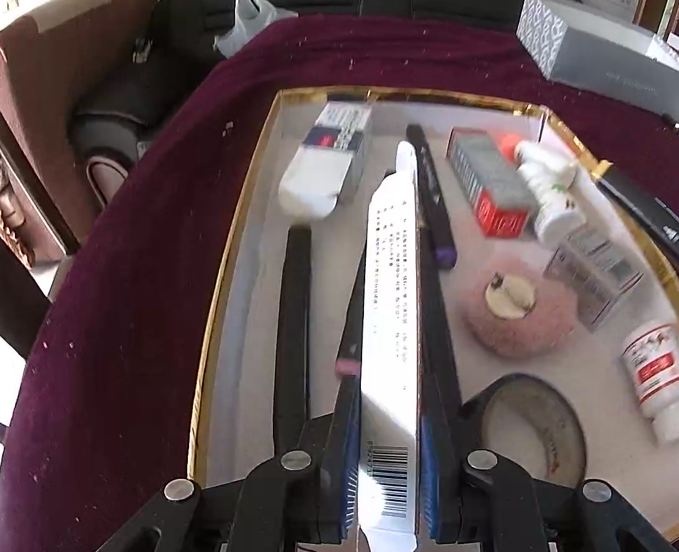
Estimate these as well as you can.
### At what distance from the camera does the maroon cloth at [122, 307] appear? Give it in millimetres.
184 mm

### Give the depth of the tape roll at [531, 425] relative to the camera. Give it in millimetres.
142 mm

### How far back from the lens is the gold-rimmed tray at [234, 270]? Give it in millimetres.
163 mm

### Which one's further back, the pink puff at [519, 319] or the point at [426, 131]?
the point at [426, 131]

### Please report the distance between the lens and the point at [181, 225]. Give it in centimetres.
22.7 cm

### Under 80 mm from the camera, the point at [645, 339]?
no

